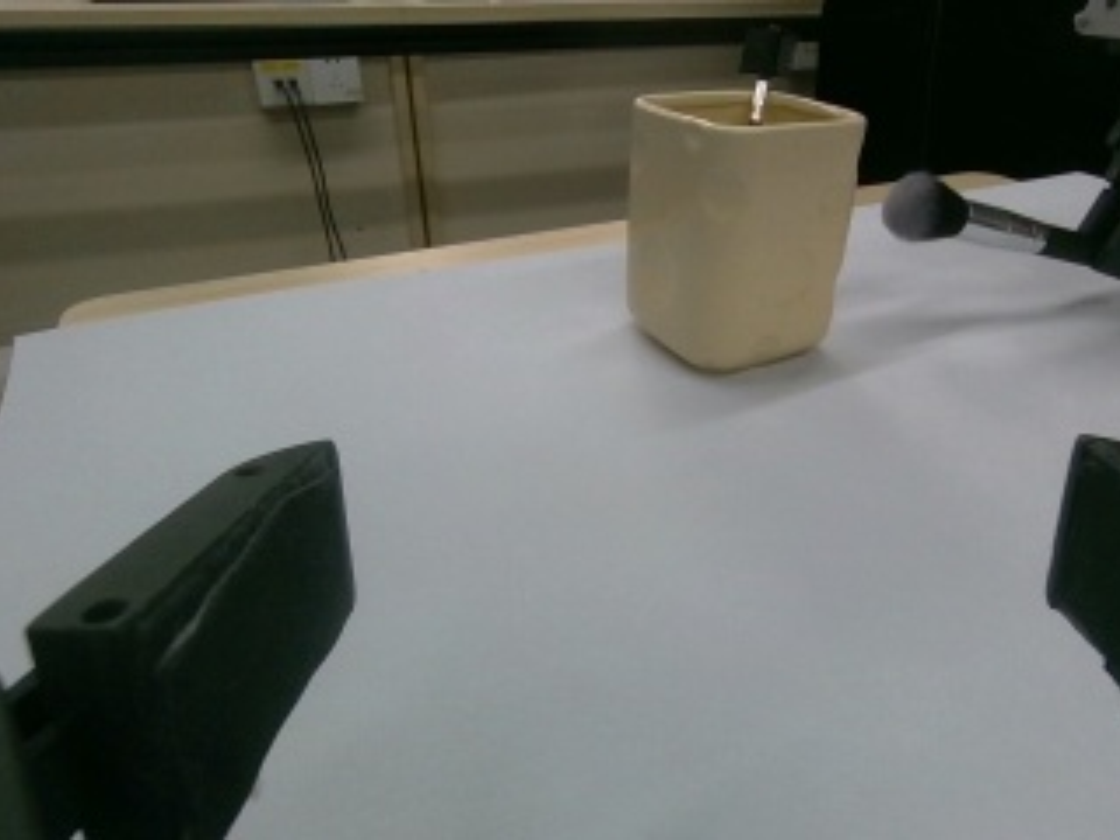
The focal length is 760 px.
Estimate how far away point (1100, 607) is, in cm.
8.4
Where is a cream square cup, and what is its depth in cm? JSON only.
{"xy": [740, 187], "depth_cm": 29.6}
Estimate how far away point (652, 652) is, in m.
0.212
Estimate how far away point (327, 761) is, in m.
0.181
